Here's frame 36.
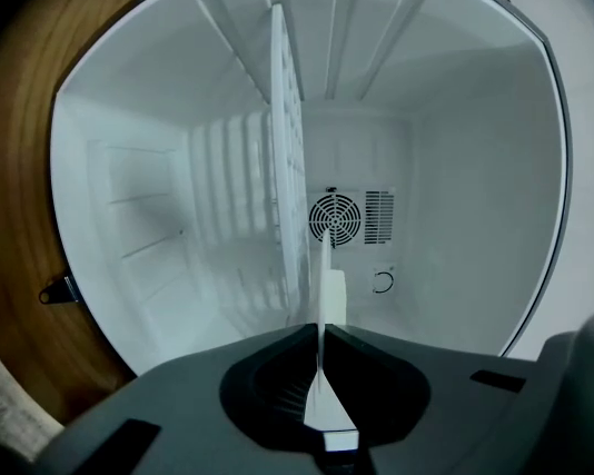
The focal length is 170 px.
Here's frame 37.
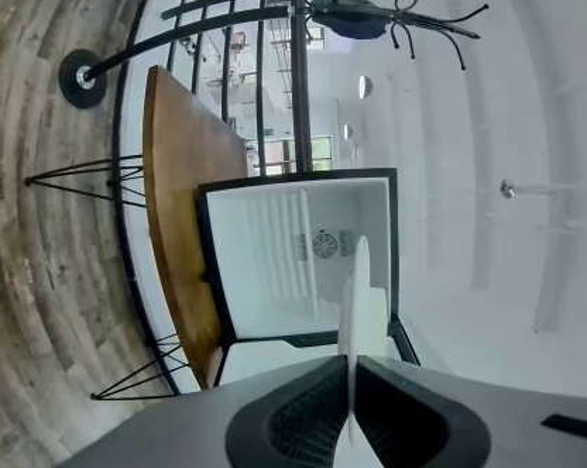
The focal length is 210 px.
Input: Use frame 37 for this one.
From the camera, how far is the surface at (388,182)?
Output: 57.7 centimetres.
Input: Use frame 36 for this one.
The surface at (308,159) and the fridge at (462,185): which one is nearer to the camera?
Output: The fridge at (462,185), I think.
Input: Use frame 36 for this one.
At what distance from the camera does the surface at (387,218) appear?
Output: 26.7 centimetres from the camera.
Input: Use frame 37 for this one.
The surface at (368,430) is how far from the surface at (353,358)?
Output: approx 3.7 centimetres
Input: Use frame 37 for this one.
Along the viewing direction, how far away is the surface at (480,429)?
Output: It's roughly 2.8 centimetres from the lens.
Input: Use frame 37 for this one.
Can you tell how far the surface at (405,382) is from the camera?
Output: Depth: 6.2 centimetres.
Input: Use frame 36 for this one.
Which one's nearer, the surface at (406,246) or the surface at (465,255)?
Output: I'd say the surface at (465,255).
